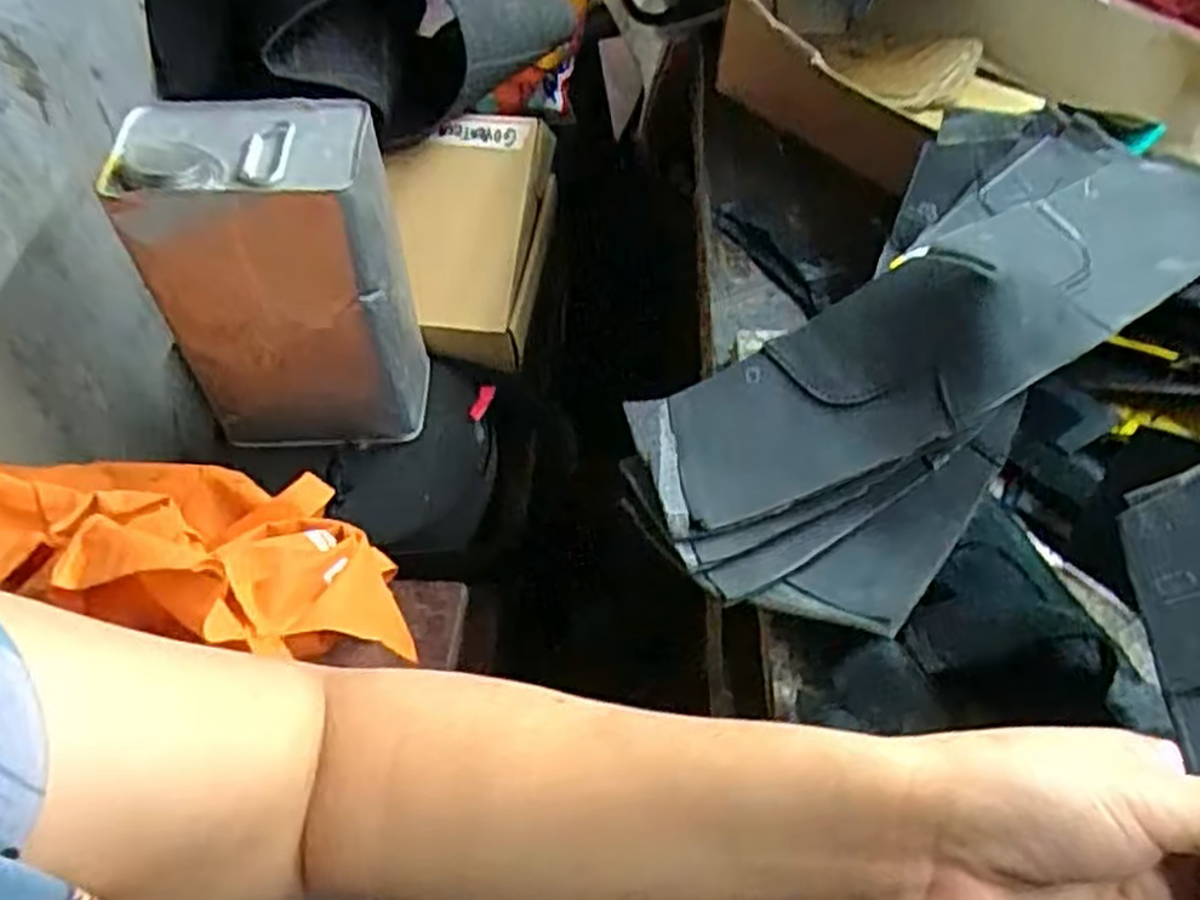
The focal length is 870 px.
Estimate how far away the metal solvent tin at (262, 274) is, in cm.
65.4
